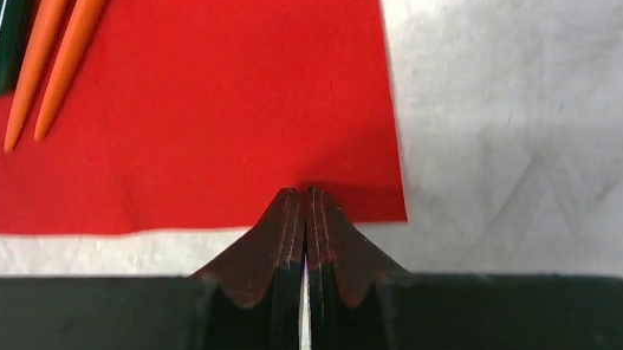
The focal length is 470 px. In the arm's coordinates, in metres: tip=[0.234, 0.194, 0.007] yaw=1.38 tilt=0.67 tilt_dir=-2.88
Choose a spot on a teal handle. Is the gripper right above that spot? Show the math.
Teal handle: at (8, 13)
Spot straight below the gripper: (305, 186)
Gap right in the image ≈ -0.108 m
Gap up in the image ≈ 0.055 m
Image right, in the arm's axes = (cos(yaw), sin(yaw)) = (cos(1.38), sin(1.38)) = (0.190, 0.982)
Image up, in the arm's axes = (-sin(yaw), cos(yaw)) = (-0.982, 0.190)
Move = gap right × image right + gap up × image up = -0.108 × (0.190, 0.982) + 0.055 × (-0.982, 0.190) = (-0.075, -0.096) m
Goal = tip + move = (0.234, 0.194) + (-0.075, -0.096) = (0.159, 0.098) m
Distance to move = √((-0.075)² + (-0.096)²) = 0.122 m
Lined up (within 0.02 m)? 0.122 ≥ 0.02, so no
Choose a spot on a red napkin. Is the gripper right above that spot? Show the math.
Red napkin: at (232, 83)
Spot straight below the gripper: (305, 186)
Gap right in the image ≈ -0.025 m
Gap up in the image ≈ 0.034 m
Image right, in the arm's axes = (cos(yaw), sin(yaw)) = (cos(1.38), sin(1.38)) = (0.190, 0.982)
Image up, in the arm's axes = (-sin(yaw), cos(yaw)) = (-0.982, 0.190)
Move = gap right × image right + gap up × image up = -0.025 × (0.190, 0.982) + 0.034 × (-0.982, 0.190) = (-0.038, -0.018) m
Goal = tip + move = (0.234, 0.194) + (-0.038, -0.018) = (0.196, 0.176) m
Distance to move = √((-0.038)² + (-0.018)²) = 0.042 m
Lined up (within 0.02 m)? 0.042 ≥ 0.02, so no
